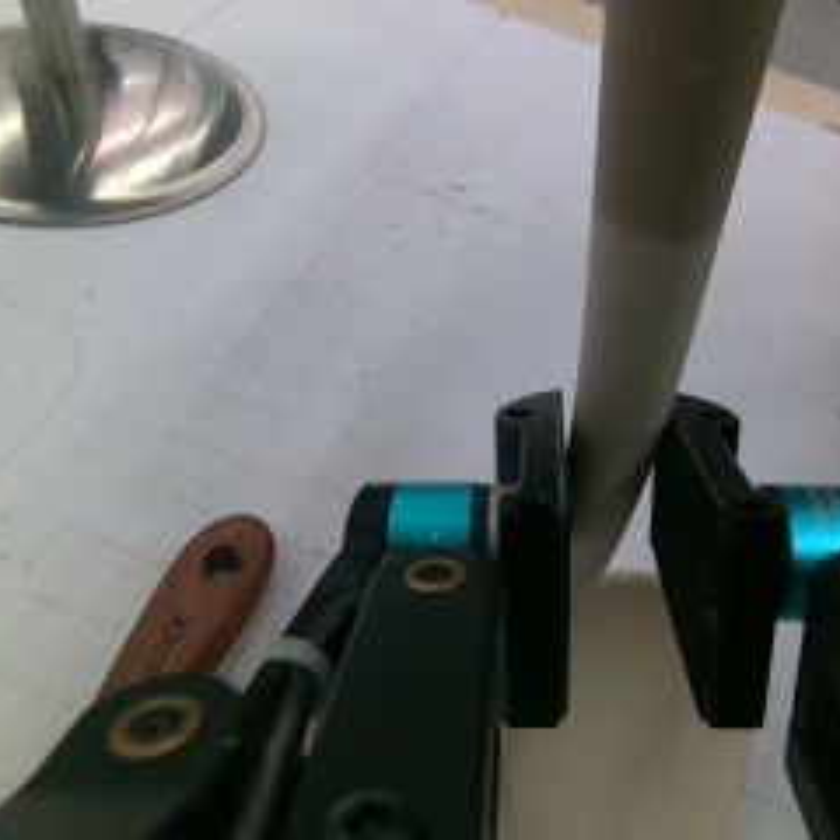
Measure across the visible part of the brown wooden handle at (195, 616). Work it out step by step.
Real size ≈ 2.3 cm
Endpoints: (157, 593), (235, 640)
Size in the image = √((235 − 157)² + (640 − 593)²) = 91 px
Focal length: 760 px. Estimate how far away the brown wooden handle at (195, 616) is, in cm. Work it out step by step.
Depth = focal length × real size / size in the image = 760 × 2.3 / 91 = 19.2 cm
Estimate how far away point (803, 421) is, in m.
0.291
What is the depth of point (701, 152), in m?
0.069
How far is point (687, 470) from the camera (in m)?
0.086
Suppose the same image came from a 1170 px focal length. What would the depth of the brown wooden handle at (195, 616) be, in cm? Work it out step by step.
Depth = focal length × real size / size in the image = 1170 × 2.3 / 91 = 29.6 cm
